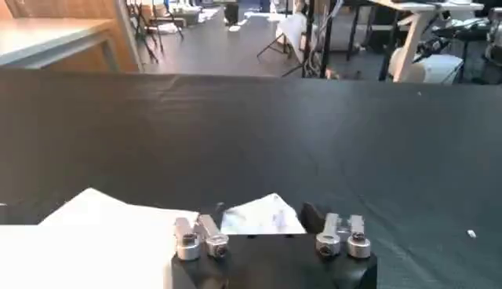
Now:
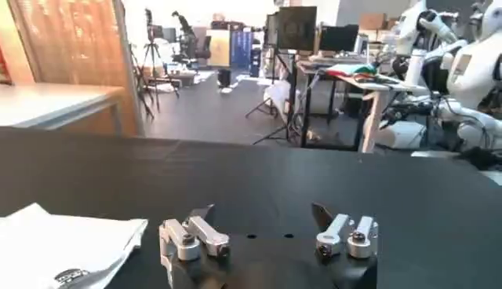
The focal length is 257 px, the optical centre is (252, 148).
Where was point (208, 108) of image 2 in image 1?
[216, 49]
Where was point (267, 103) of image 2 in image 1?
[280, 40]
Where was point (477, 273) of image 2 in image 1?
out of view
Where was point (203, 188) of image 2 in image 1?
[211, 134]
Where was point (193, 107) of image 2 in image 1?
[199, 48]
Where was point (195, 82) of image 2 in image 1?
[200, 20]
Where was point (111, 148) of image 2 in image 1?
[93, 87]
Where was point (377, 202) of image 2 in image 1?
[463, 148]
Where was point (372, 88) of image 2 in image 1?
[411, 9]
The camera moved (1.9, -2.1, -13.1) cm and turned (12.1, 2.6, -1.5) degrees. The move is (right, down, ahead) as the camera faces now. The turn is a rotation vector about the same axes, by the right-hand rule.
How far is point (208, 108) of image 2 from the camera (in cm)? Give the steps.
Match in image 1: (216, 49)
Lens distortion: small
With the camera's turn undone = (216, 49) rotated by (-12.1, -2.6, 1.5) degrees = (208, 106)
Parallax in y = 106 - 108 = -2 px, too small to triangulate
Estimated depth ≈ 392.6 cm
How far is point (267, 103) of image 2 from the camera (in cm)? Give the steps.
Match in image 1: (280, 40)
Lens distortion: small
With the camera's turn undone = (280, 40) rotated by (-12.1, -2.6, 1.5) degrees = (269, 100)
Parallax in y = 100 - 103 = -3 px, too small to triangulate
Estimated depth ≈ 398.1 cm
